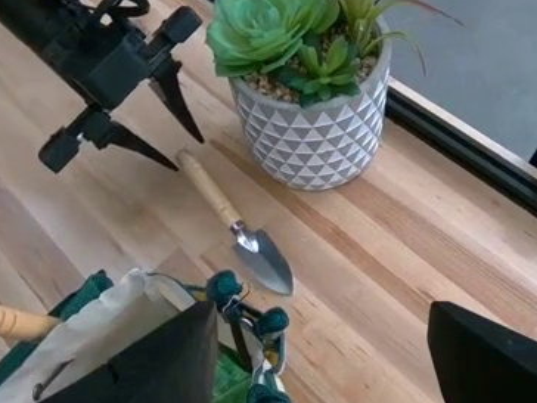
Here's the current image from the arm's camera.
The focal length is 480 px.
Input: left/right distance from the fingertips to the small wooden-handled trowel near column 263, row 259
Use m. Reply in plain English.
Output: Should be 0.032 metres left.
Input: What's the along-axis gap between the gripper tips and the wooden handle near column 199, row 177 in m? Reply in plain English.
Output: Roughly 0.361 metres ahead of the tips.
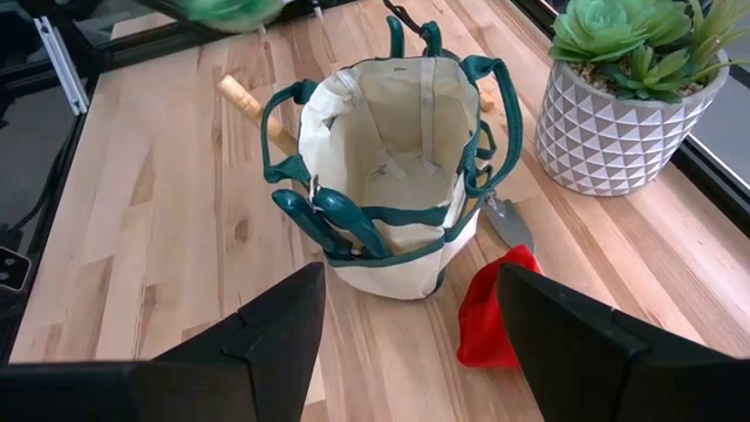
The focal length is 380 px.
Input: What's the along-axis gap between the gripper tips and the bag near column 394, row 128 in m? Reply in plain English.
Output: Roughly 0.323 metres ahead of the tips.
